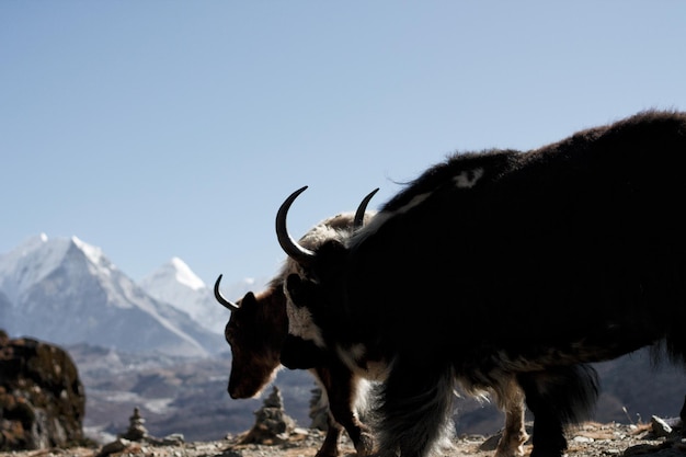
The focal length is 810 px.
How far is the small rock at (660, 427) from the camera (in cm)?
832.0
